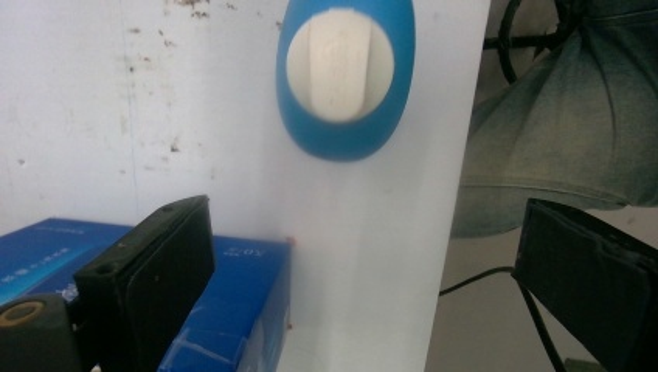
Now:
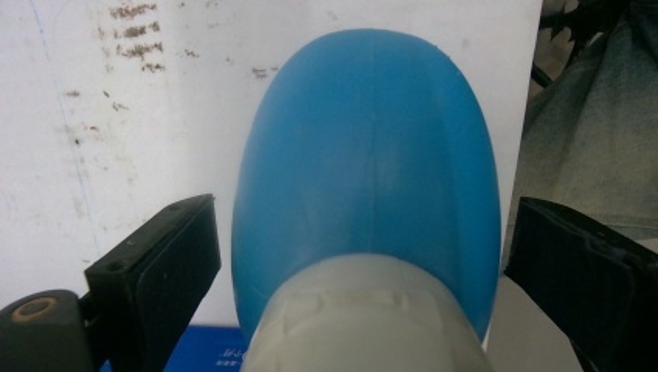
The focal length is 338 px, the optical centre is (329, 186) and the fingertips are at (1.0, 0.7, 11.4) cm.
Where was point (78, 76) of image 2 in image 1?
[141, 17]
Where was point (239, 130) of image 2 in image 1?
[261, 70]
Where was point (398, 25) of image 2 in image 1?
out of view
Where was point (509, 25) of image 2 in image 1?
[468, 5]
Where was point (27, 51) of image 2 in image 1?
out of view
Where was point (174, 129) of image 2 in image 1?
[210, 64]
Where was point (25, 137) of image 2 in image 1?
[90, 62]
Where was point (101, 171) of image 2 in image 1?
[147, 95]
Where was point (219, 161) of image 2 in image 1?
[243, 94]
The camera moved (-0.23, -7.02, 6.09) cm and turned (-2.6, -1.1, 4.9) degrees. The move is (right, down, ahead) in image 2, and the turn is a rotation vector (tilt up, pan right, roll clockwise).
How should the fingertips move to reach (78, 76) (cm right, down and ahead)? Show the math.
In image 1: (141, 17)
Lens distortion: small
With the camera's turn undone = (141, 17) rotated by (2.6, 1.1, -4.9) degrees = (131, 16)
Parallax in y = 16 − 76 = -60 px
Pixels from centre = 16 − 186 = -170 px
Depth = (focal length × move down − pixels from centre × move ahead) / parallax = (338 × (-7.02) − (-170) × 6.09) / (-60) = (-2372.76 − (-1035.3)) / (-60) = -1337.46 / (-60) = 22.3 cm
Right of the camera ≈ -16.8 cm
Down from the camera ≈ -7.3 cm
Offset = (right, down, depth) − fingertips = (-16.8, -7.3, 22.3) − (1.0, 0.7, 11.4) = (-17.8, -8.0, 10.9) cm
Is that point where the fingertips would close? no
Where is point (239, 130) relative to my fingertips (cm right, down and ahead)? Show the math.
In image 1: (261, 70)
Lens distortion: small
With the camera's turn undone = (261, 70) rotated by (2.6, 1.1, -4.9) degrees = (256, 59)
Parallax in y = 59 − 130 = -71 px
Pixels from centre = 59 − 186 = -127 px
Depth = (focal length × move down − pixels from centre × move ahead) / parallax = (338 × (-7.02) − (-127) × 6.09) / (-71) = (-2372.76 − (-773.43)) / (-71) = -1599.33 / (-71) = 22.5 cm
Right of the camera = (x − centre x) × depth / focal length = (239 − 329) × 22.5 / 338 = -6.0 cm
Down from the camera = (y − centre y) × depth / focal length = (130 − 186) × 22.5 / 338 = -3.7 cm
Offset = (right, down, depth) − fingertips = (-6.0, -3.7, 22.5) − (1.0, 0.7, 11.4) = (-7.0, -4.4, 11.1) cm
Is that point where the fingertips would close? no
